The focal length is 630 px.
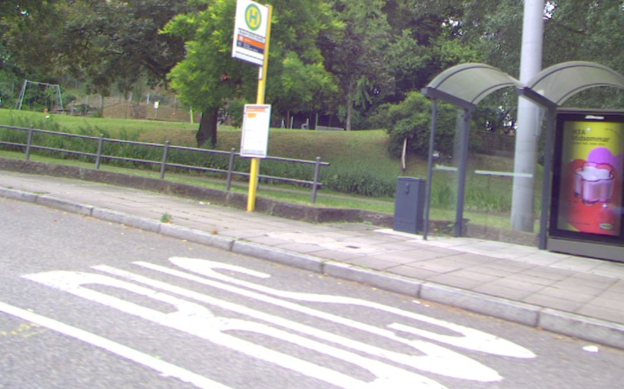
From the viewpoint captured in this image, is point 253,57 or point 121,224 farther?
point 253,57

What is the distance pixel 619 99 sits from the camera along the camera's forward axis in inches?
693

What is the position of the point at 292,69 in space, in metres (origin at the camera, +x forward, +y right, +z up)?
(13.52, -0.41, 2.61)

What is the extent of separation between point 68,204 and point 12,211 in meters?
0.72

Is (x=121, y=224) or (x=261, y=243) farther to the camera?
(x=121, y=224)

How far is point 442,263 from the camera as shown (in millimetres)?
7575

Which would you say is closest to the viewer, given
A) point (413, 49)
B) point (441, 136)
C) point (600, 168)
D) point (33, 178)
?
point (600, 168)

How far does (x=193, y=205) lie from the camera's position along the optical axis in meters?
11.2

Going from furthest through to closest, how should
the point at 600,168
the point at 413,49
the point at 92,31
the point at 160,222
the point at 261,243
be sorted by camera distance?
the point at 413,49 → the point at 92,31 → the point at 600,168 → the point at 160,222 → the point at 261,243

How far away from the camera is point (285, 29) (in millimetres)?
14793

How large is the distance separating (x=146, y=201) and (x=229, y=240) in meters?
3.64

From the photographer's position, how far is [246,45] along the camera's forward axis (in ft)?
34.7

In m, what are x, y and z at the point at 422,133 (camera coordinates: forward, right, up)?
(31.55, 5.64, 2.99)

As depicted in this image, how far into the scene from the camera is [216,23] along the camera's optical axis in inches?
566

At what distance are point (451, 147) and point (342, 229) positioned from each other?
74.4 ft

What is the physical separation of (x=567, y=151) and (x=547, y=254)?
159cm

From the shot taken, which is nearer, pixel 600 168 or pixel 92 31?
pixel 600 168

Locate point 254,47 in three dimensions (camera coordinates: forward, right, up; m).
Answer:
(10.75, -0.97, 2.42)

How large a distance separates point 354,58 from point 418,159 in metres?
6.61

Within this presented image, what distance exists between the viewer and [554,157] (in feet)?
31.7

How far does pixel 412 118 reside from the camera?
3206cm

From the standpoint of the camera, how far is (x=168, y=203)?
11086 millimetres

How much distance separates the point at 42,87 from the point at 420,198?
206 feet
